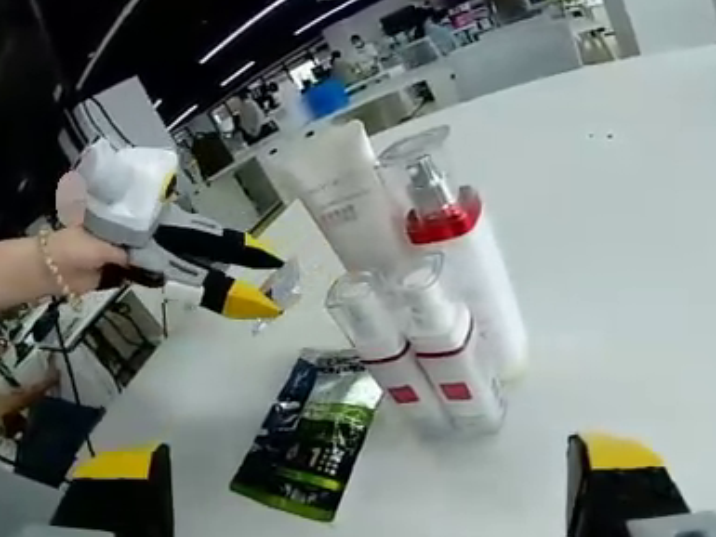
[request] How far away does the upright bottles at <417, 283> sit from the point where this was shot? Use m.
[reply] 0.172 meters
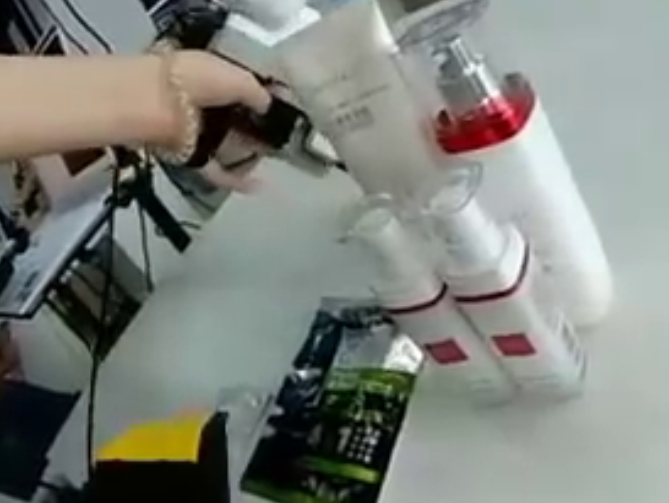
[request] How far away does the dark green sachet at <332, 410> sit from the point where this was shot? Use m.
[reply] 0.302 meters
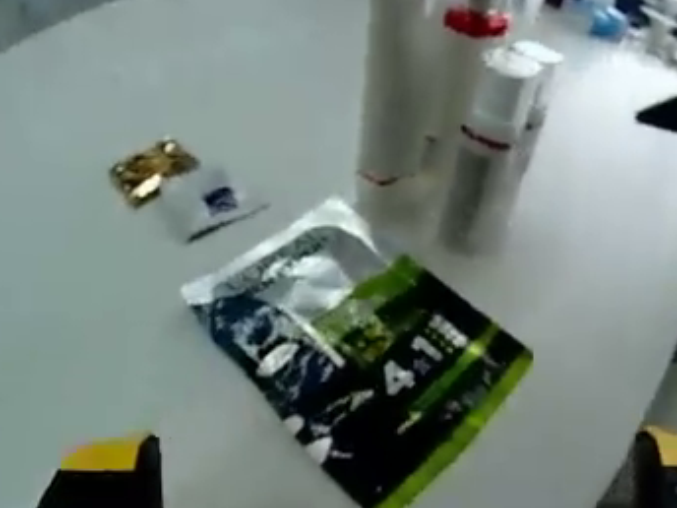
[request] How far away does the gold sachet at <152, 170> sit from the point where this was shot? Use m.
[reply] 0.300 meters
